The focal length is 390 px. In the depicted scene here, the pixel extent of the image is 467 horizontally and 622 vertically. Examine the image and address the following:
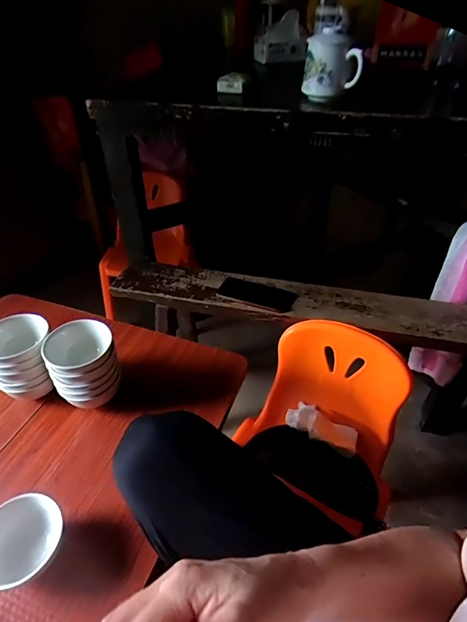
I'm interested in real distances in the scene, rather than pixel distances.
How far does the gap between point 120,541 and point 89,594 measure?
0.195ft

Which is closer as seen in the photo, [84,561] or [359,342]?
[84,561]

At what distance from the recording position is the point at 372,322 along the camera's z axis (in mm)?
818

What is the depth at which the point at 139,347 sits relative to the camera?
0.706m

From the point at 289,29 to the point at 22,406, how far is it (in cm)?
105.1

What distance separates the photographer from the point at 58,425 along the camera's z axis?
0.606m

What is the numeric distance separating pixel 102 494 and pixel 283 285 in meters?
0.575

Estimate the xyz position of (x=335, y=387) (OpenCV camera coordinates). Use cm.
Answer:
(22.4, 16.8, 85.1)

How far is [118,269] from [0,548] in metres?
1.016

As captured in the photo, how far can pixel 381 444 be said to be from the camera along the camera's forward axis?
819 mm

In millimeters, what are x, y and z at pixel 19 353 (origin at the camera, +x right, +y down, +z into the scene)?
(-314, 63, 567)

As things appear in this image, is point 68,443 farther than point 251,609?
Yes

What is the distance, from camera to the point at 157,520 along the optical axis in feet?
1.312

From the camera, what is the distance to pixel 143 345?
708 millimetres

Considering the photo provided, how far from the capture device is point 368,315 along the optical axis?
0.833m

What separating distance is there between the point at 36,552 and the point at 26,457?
15.7 centimetres

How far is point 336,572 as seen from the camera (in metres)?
0.266

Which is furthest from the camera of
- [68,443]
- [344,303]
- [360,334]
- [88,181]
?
[88,181]

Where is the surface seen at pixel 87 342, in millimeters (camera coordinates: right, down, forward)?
(-226, 48, 597)

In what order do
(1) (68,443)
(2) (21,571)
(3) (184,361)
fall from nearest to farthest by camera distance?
1. (2) (21,571)
2. (1) (68,443)
3. (3) (184,361)

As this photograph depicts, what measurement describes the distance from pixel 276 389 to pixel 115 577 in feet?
1.732

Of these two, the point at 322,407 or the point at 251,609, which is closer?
the point at 251,609

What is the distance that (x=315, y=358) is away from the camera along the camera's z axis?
84.8 cm
